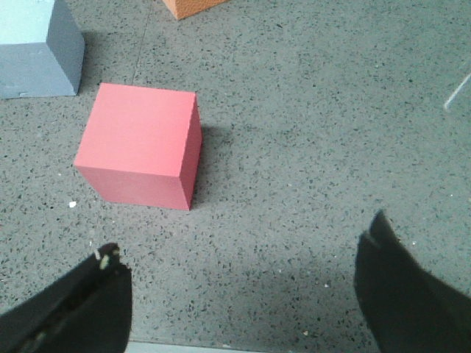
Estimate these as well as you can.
To touch the block near [137, 157], the robot must shift its gripper 5.9 centimetres to the left, 0.3 centimetres up and 10.1 centimetres forward.
